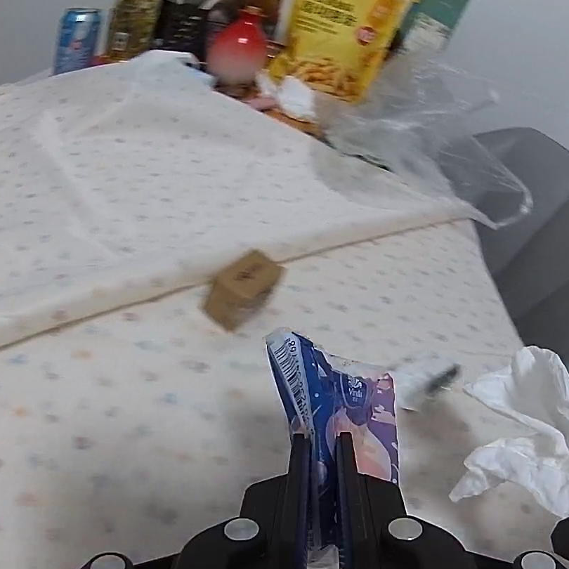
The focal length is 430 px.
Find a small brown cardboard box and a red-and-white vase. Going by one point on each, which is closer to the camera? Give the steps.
Small brown cardboard box: at (242, 295), depth ≈ 24.5 cm
Red-and-white vase: at (237, 51), depth ≈ 58.6 cm
Depths: 24.5 < 58.6
Closer to the camera: small brown cardboard box
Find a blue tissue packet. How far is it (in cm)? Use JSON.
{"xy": [336, 397], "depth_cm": 13.0}
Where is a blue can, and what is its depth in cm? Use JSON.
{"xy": [77, 36], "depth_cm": 43.3}
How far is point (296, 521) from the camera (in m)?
0.08
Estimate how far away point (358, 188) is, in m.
0.48
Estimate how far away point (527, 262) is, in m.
0.73
